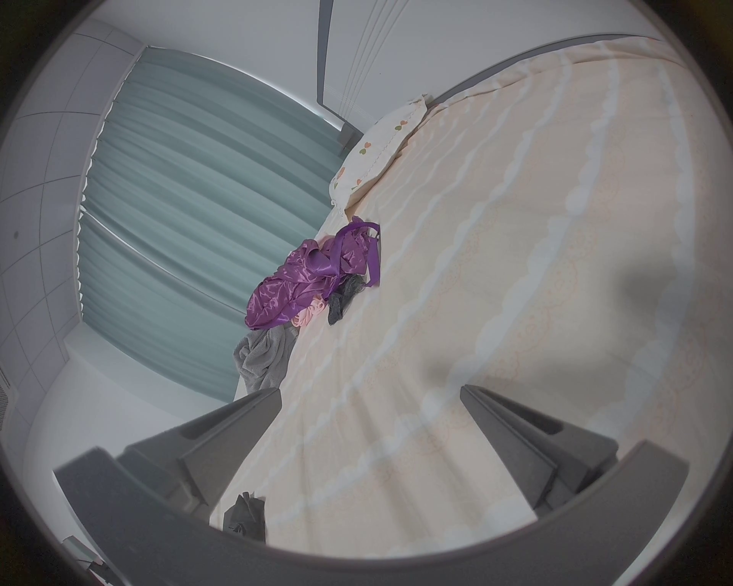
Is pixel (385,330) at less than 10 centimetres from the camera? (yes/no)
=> no
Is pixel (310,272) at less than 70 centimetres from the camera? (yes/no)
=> yes
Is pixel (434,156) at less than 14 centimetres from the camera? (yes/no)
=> no
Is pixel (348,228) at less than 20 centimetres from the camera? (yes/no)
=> no
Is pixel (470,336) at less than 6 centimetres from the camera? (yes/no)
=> no
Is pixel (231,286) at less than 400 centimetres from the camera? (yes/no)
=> yes
